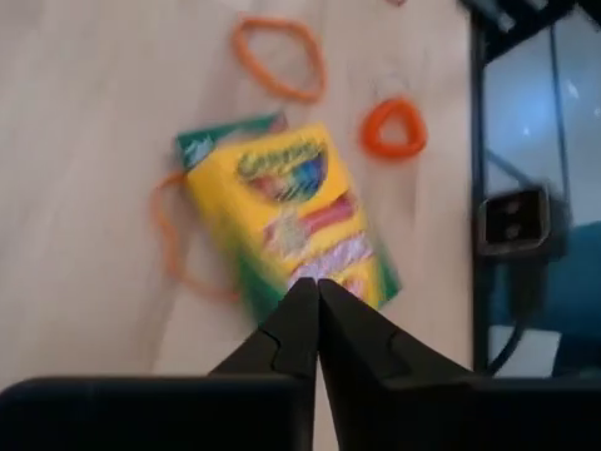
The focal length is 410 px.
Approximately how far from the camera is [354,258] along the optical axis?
0.648ft

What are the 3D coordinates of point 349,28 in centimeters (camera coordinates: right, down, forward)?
(3.5, -13.9, 28.8)

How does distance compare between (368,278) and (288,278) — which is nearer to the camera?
(288,278)

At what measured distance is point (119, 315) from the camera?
15.8cm

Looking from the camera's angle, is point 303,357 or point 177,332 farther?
point 177,332

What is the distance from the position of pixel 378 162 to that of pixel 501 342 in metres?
0.145

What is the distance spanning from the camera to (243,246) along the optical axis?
172 millimetres

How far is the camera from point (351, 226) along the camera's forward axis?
0.202 m

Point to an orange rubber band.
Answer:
(172, 238)

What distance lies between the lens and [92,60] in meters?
0.180

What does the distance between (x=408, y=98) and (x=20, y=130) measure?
0.809 ft

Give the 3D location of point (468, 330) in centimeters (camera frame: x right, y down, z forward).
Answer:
(10.9, 6.8, 26.6)

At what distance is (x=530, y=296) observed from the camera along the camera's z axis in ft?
0.883

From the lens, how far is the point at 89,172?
0.166 m

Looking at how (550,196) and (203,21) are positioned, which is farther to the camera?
(550,196)

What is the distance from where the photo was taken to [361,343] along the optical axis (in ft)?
0.228

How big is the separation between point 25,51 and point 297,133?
0.123 meters

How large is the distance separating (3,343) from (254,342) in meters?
0.118
